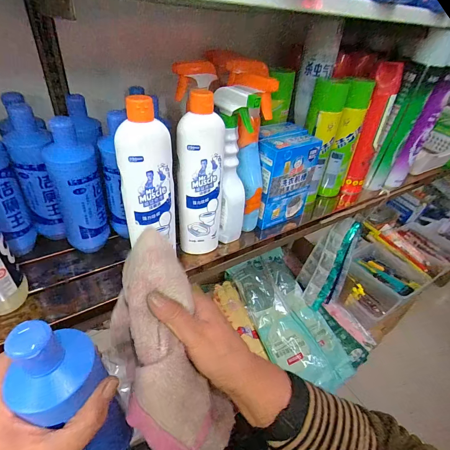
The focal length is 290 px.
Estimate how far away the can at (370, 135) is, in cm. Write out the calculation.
Endpoints: (392, 62), (354, 193)
Physical size ≈ 30.1 cm
Size in the image = sqrt((392 - 354)^2 + (193 - 62)^2) = 136 px
Distance = focal length * physical size / size in the image = 290 * 30.1 / 136 = 64.2 cm
